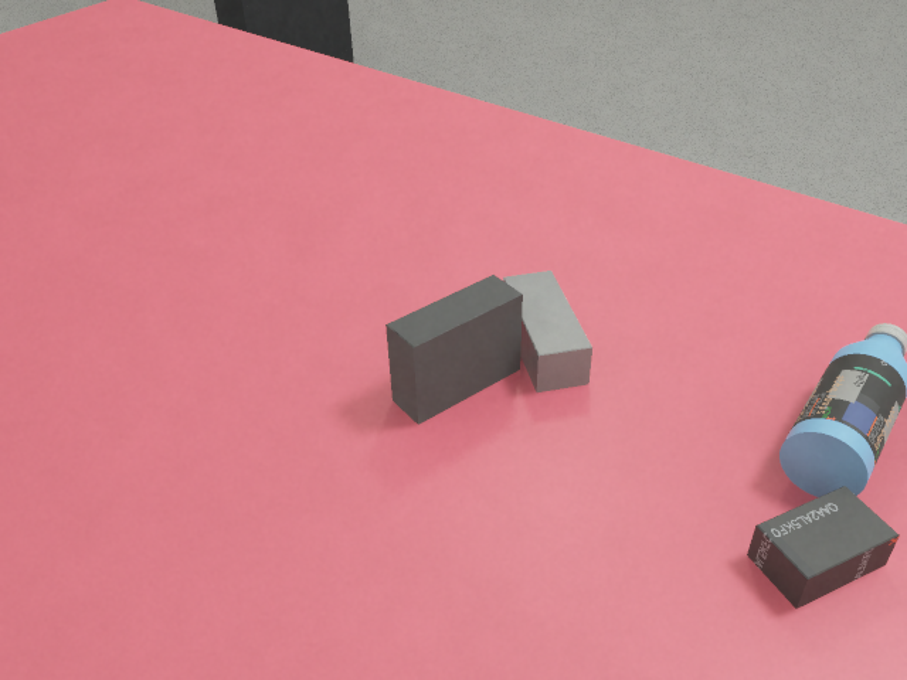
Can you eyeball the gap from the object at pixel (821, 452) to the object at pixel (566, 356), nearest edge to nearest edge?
Around 148 mm.
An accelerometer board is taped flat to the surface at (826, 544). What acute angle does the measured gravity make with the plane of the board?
Around 90°.
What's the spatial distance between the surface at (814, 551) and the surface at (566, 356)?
Around 219 mm.
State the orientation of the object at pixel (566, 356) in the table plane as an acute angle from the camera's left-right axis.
Around 78°.
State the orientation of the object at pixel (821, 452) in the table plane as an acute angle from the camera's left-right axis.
Around 54°.
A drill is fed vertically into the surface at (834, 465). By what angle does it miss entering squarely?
Around 90°.
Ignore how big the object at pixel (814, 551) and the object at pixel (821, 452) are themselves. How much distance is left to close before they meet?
Around 10 mm.
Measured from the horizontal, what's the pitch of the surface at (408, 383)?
Around 90°.
